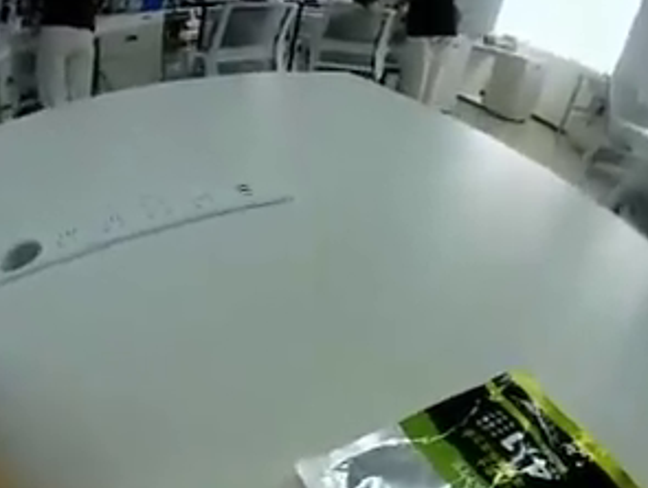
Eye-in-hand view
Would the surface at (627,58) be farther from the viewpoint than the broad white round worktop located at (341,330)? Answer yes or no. yes
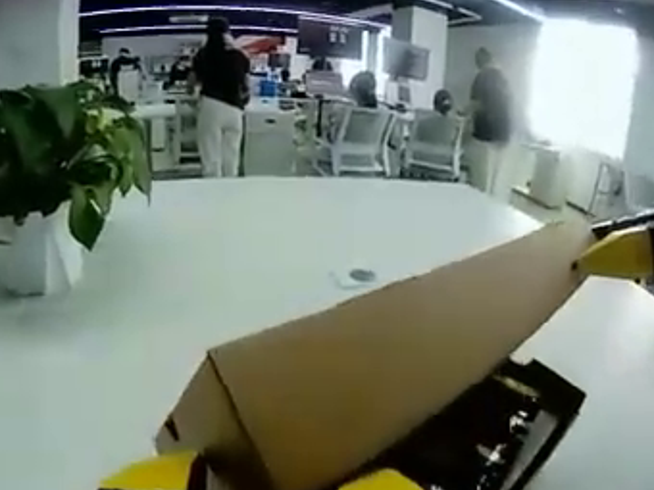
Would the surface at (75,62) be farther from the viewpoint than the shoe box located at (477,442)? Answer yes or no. yes
